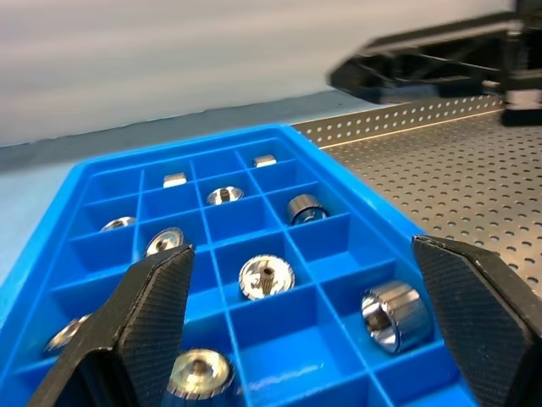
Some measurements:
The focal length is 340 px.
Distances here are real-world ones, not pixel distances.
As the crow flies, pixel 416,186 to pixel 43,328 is 34.3 cm.
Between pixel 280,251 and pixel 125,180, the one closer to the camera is pixel 280,251.
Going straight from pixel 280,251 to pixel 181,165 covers 15.8 cm.
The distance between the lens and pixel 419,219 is 30.6 cm.
